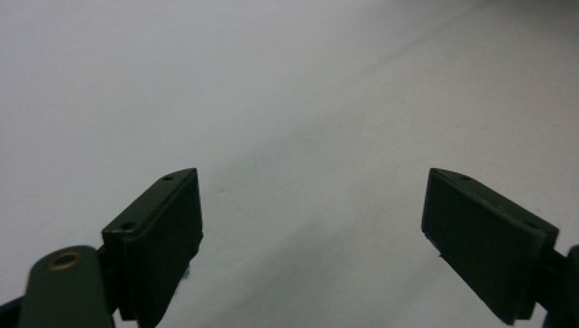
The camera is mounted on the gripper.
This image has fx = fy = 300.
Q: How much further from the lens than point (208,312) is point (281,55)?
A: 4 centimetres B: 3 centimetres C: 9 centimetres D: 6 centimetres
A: C: 9 centimetres
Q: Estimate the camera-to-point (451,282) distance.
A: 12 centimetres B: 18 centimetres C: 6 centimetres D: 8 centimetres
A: A: 12 centimetres
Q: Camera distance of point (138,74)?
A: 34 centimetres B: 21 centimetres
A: B: 21 centimetres
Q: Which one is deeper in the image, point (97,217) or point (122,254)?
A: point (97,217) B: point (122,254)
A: A: point (97,217)
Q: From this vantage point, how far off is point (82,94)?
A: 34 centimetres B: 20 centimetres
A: B: 20 centimetres
